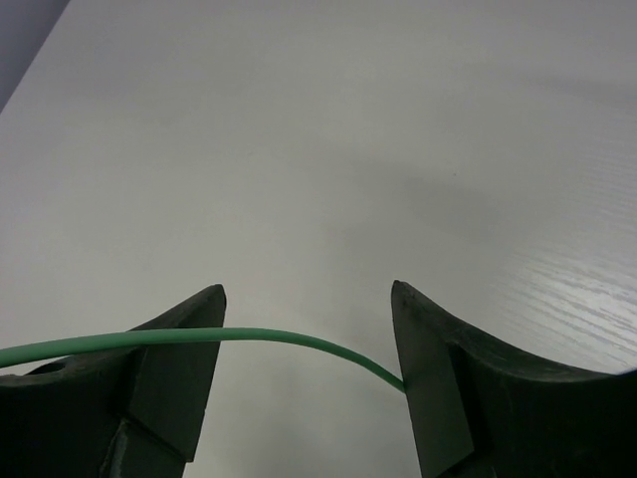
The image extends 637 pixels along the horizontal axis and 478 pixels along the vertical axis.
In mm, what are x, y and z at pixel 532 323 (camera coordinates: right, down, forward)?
(100, 40, 184)

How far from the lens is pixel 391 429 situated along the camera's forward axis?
7.71 inches

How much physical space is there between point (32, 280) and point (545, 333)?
40.6 cm

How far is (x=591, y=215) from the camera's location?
0.19 meters

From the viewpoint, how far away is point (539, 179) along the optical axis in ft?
0.66

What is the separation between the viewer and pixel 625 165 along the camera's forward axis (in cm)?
18.8

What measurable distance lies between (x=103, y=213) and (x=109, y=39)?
222 mm

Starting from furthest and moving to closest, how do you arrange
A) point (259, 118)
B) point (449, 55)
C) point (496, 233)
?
point (259, 118), point (449, 55), point (496, 233)

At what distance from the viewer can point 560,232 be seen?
191 mm

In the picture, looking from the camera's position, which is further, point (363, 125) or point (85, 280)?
point (85, 280)

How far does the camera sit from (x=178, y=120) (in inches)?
13.40

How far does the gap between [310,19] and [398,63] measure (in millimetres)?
94

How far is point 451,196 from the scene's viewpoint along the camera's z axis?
21.9 centimetres

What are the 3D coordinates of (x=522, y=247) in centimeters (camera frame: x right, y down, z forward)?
(10.2, 0.4, 19.6)

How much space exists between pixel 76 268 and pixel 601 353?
37.0 centimetres

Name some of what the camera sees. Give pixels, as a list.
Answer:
- thin pale-green cable [249,336]

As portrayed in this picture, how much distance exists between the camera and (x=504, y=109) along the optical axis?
0.726 ft

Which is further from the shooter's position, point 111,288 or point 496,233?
point 111,288
